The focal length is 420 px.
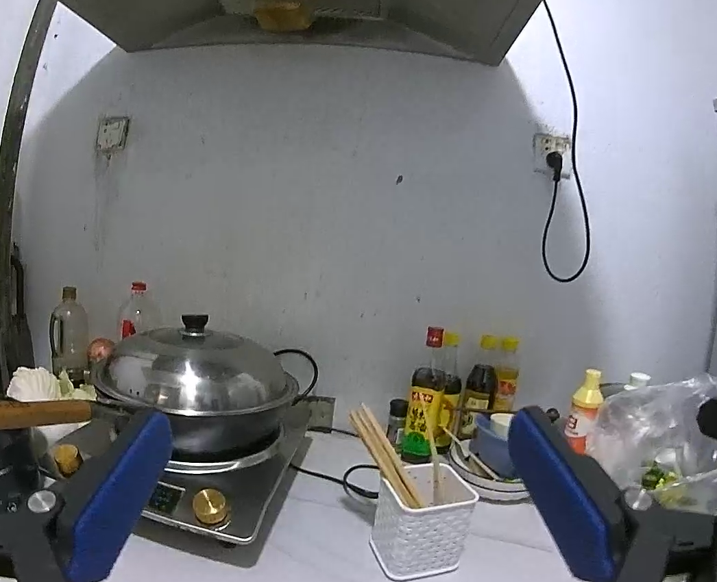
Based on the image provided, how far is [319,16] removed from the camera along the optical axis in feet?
2.561

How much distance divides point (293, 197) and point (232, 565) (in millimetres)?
682

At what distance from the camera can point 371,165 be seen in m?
0.836

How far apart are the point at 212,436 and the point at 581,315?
30.67 inches

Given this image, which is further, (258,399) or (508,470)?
(508,470)

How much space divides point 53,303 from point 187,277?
0.421m

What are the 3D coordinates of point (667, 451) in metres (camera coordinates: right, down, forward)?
(0.472, 0.242, 0.476)

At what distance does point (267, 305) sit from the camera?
0.867 meters

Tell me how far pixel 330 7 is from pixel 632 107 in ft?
2.436

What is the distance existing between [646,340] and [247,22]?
1.198 metres

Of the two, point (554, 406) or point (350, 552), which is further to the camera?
point (554, 406)

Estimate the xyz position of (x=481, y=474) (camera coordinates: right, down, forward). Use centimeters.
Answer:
(21.5, 31.4, 65.5)

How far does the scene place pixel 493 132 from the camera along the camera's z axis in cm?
82.0

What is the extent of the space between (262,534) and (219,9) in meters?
1.007

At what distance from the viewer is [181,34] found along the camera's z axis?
2.633 ft

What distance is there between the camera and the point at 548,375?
0.855m

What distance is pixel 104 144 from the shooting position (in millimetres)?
843

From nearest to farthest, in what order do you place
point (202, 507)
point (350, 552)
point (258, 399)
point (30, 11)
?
point (202, 507) < point (350, 552) < point (258, 399) < point (30, 11)

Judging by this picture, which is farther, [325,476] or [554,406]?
[554,406]

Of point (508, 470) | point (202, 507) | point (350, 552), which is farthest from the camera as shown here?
point (508, 470)

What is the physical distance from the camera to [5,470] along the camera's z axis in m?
0.340

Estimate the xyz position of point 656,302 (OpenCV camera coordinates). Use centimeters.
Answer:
(72.3, 2.9, 83.3)

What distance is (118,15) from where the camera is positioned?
65.1 cm
